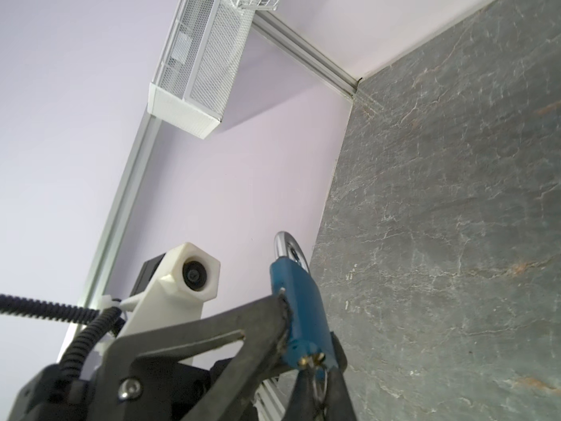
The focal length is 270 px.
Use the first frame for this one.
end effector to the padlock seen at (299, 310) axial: 0.016 metres
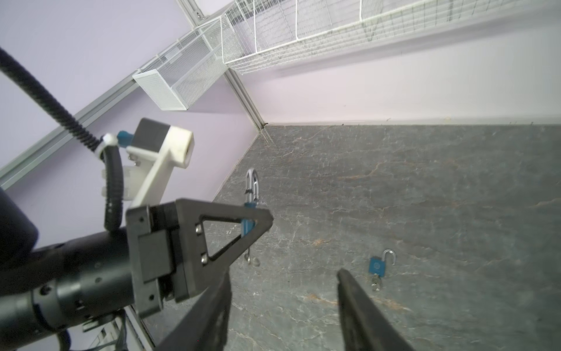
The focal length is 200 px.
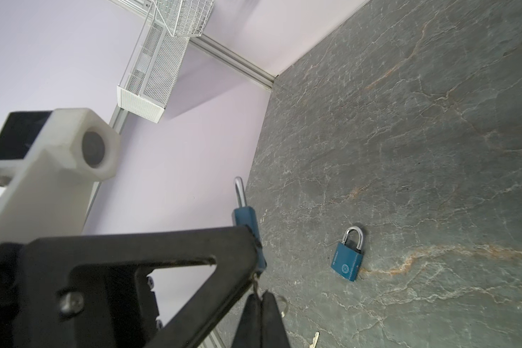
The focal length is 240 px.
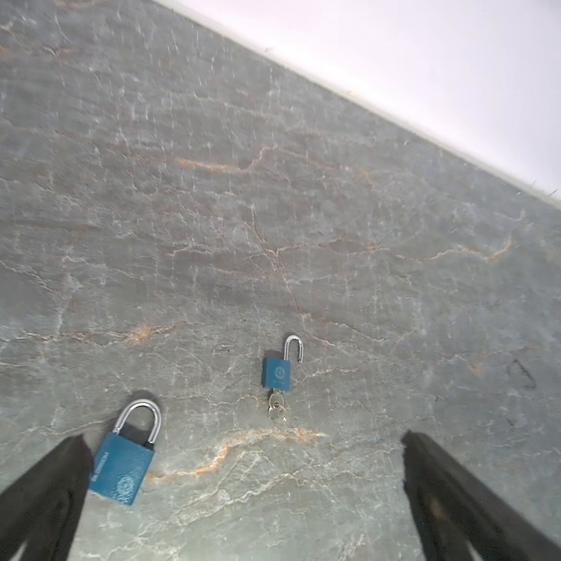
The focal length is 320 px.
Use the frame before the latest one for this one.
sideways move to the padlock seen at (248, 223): Left 0.003 metres
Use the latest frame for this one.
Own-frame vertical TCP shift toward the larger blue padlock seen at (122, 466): Down
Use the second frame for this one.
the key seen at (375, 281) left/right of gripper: Right
